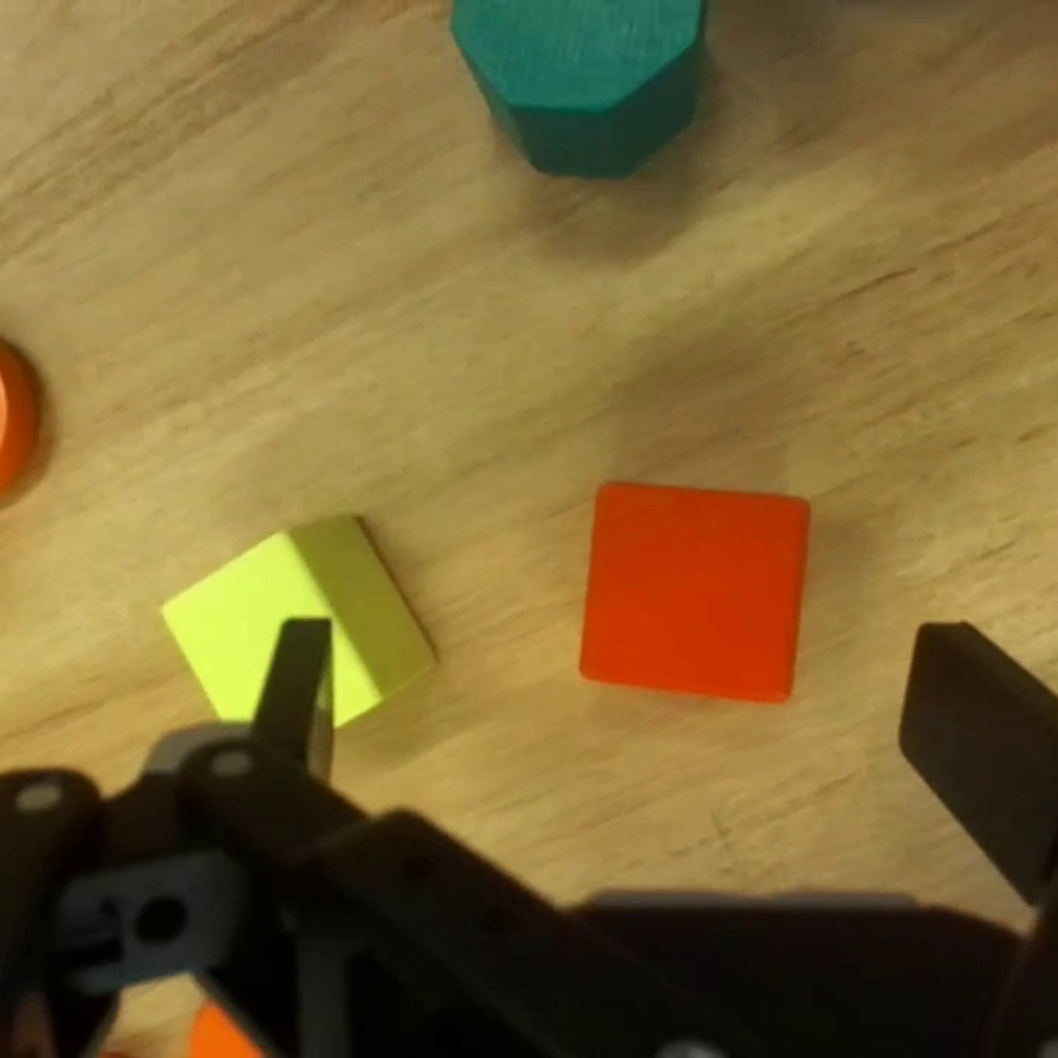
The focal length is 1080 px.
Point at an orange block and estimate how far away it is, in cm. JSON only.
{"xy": [697, 553], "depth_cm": 16.9}
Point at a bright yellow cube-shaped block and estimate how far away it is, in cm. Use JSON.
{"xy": [312, 575], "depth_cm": 18.4}
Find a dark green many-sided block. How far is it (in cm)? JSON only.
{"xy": [585, 63], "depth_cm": 16.1}
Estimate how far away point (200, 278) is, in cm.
21.6
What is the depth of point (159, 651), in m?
0.222
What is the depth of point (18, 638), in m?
0.229
